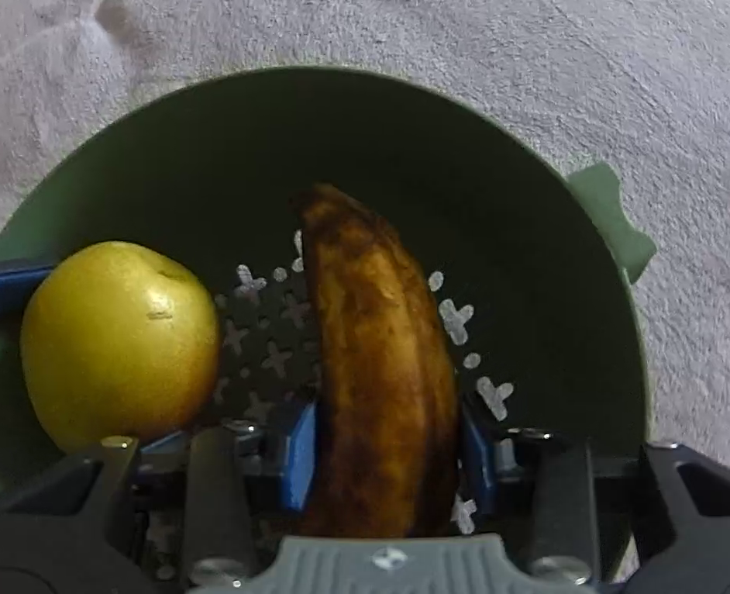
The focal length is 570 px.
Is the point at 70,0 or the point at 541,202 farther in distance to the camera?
the point at 70,0

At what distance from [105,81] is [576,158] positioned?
0.781 feet

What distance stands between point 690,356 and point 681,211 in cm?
6.4

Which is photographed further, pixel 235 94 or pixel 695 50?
pixel 695 50

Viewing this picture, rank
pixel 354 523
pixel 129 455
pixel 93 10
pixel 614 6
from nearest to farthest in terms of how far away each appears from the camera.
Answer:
pixel 129 455 → pixel 354 523 → pixel 614 6 → pixel 93 10

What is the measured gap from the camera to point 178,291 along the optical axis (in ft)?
0.465

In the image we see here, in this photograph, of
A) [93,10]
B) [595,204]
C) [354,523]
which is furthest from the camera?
[93,10]

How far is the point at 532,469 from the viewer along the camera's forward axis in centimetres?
9.6

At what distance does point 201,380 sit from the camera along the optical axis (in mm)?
143

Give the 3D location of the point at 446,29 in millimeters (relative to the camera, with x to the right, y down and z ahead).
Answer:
(39, -131, 262)

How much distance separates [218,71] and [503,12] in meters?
0.146

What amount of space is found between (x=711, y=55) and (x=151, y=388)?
0.301 metres

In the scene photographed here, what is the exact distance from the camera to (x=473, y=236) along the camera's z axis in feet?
0.557

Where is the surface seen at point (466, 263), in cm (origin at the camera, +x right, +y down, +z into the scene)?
(3.1, -1.0, 17.6)

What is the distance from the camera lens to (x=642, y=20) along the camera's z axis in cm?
26.1

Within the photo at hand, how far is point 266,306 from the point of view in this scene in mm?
221

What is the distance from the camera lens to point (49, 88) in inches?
10.78

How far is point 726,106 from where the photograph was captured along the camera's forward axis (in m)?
0.235

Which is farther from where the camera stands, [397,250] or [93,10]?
[93,10]

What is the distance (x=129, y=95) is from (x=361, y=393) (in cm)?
22.2

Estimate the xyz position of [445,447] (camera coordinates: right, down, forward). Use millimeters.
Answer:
(17, 32, 122)

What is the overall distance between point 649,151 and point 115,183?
215 millimetres

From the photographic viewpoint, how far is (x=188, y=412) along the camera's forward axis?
0.143 metres
